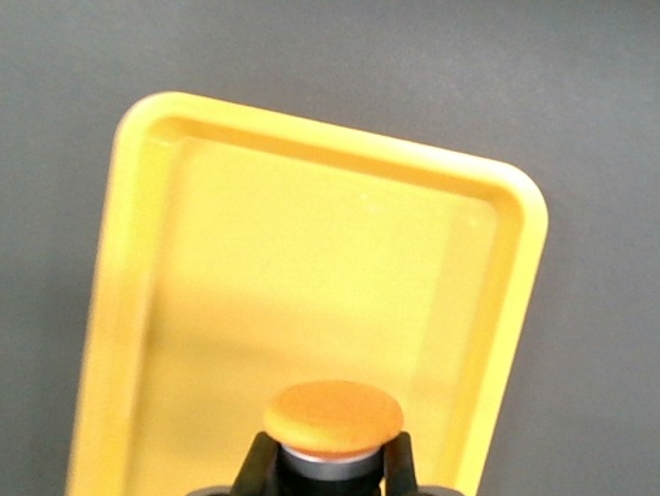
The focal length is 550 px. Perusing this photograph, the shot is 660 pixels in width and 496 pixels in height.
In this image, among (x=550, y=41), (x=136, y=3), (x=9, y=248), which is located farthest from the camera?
(x=9, y=248)

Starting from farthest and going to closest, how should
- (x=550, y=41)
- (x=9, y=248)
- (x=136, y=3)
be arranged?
(x=9, y=248) > (x=136, y=3) > (x=550, y=41)

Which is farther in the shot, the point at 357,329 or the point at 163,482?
the point at 163,482

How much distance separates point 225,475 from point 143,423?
68mm

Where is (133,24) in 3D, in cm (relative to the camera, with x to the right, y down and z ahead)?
(-12.5, -14.2, 36.2)

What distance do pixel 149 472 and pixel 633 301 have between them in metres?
0.353

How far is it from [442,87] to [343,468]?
0.892 ft

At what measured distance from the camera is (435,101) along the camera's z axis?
34.8 centimetres

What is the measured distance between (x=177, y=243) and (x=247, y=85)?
111mm

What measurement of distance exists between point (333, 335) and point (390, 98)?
15.8 cm

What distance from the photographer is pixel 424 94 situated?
1.143 feet

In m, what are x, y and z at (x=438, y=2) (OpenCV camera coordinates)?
(0.067, -0.152, 0.343)

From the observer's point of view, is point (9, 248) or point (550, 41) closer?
point (550, 41)

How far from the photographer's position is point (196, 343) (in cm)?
37.4

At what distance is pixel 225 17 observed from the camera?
14.02 inches

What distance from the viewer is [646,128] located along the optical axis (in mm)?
337

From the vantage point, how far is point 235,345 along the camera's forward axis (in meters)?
0.372

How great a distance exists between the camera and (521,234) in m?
0.324

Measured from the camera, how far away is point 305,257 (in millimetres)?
362

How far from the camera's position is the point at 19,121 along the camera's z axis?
1.231ft

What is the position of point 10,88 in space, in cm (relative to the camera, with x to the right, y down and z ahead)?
(-20.9, -10.4, 37.4)

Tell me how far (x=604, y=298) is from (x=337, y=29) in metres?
0.244
